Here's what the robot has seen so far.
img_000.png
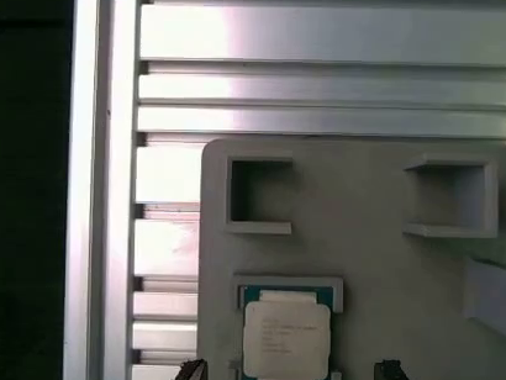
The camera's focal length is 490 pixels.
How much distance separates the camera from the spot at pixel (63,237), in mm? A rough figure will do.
1112 millimetres

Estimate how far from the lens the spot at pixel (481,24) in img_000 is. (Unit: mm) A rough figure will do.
265 millimetres

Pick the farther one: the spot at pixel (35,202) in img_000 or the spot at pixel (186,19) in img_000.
the spot at pixel (35,202) in img_000

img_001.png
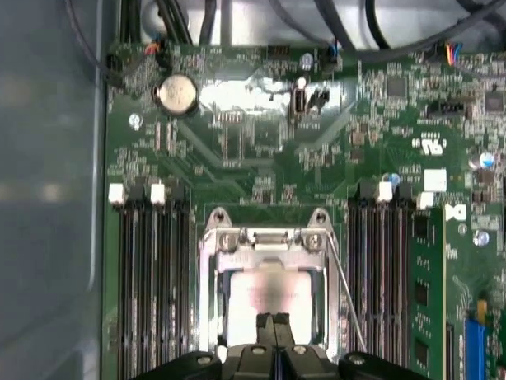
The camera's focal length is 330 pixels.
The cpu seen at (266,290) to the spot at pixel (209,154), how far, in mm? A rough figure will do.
80 millimetres

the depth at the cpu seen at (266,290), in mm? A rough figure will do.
171 millimetres

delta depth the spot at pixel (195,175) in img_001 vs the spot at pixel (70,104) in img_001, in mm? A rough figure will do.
34 millimetres

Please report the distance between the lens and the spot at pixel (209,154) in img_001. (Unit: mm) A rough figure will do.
181 millimetres

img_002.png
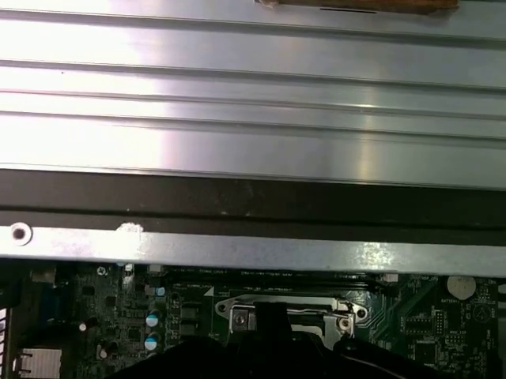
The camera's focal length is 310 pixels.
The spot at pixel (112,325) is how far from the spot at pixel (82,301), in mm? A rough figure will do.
26 millimetres

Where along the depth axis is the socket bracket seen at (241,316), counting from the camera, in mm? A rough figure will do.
206 millimetres

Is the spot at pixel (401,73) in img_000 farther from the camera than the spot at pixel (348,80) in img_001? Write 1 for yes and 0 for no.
1

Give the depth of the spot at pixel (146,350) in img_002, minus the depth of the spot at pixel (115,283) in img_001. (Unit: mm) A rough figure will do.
33 millimetres

